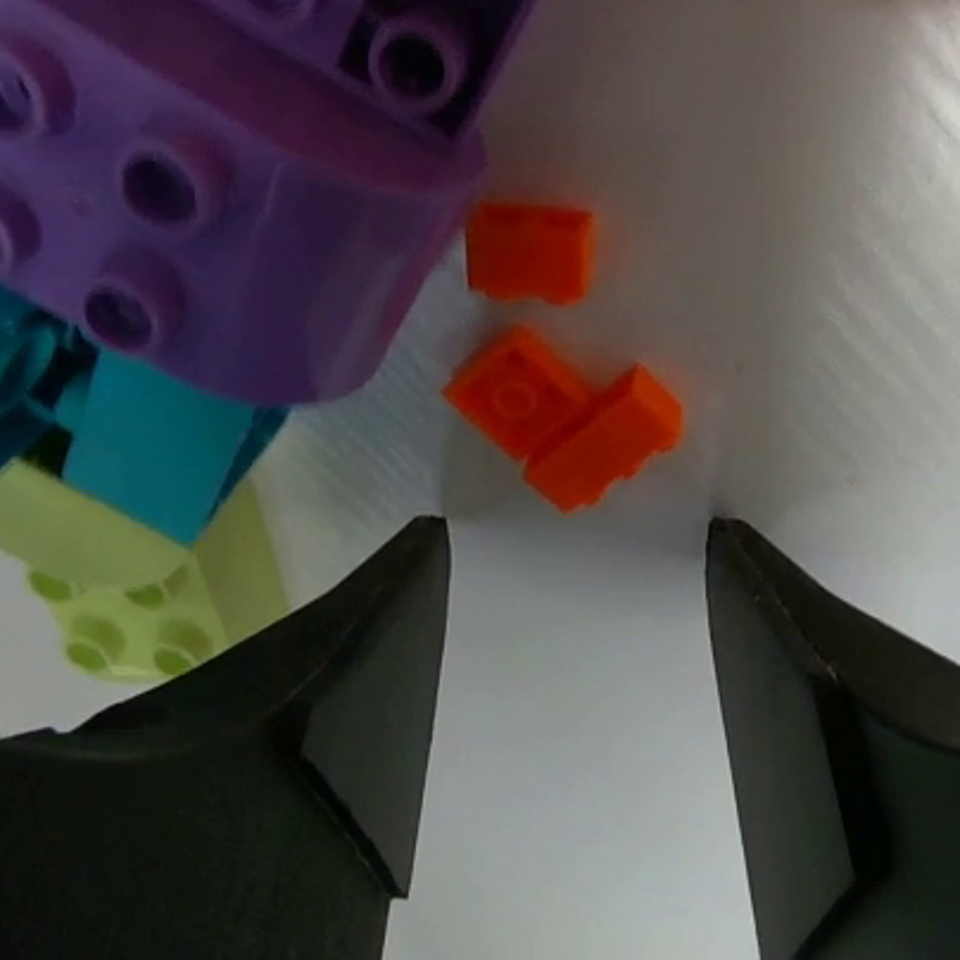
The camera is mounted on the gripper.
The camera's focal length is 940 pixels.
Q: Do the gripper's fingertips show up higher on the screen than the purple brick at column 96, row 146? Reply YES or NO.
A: NO.
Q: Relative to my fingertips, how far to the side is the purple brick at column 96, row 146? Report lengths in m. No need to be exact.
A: 0.04 m left.
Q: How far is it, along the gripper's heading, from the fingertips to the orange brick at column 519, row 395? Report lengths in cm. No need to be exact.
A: Approximately 1 cm.
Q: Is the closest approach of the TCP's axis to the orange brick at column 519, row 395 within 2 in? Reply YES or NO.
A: YES.
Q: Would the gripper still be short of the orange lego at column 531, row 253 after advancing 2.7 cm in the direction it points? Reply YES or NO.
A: NO.
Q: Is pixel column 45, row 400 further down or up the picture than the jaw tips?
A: Up.
